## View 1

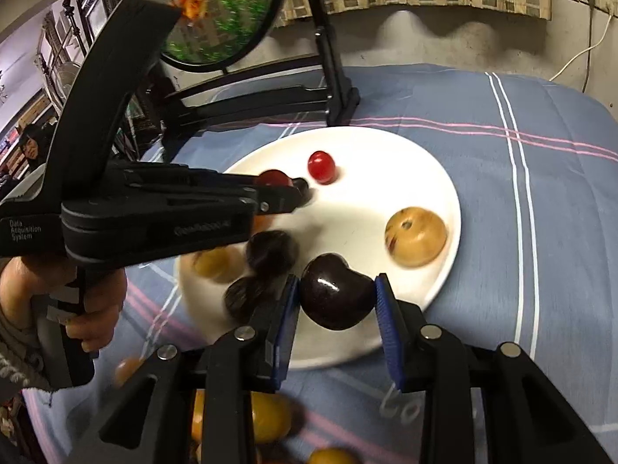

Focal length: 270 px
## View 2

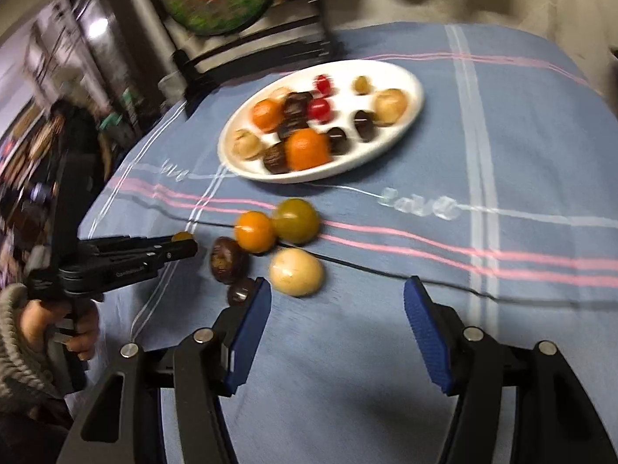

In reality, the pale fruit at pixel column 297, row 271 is 4 cm wide.
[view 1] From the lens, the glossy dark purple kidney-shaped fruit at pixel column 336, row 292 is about 11 cm away.
